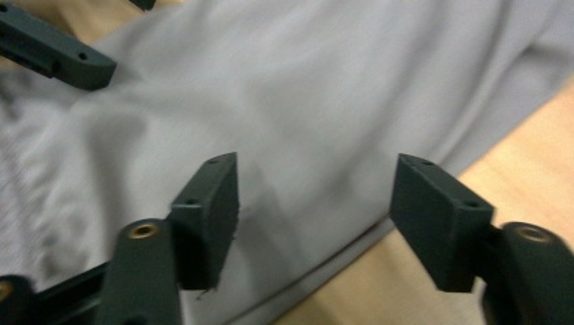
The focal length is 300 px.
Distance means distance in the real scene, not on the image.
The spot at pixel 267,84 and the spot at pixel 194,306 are 4 inches apart.
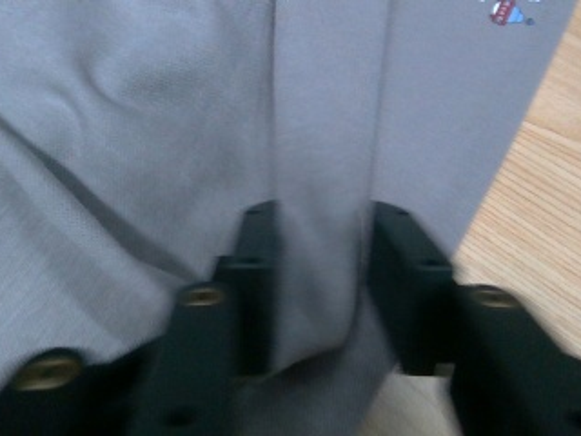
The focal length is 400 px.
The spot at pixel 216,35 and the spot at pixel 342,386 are 5 inches apart.
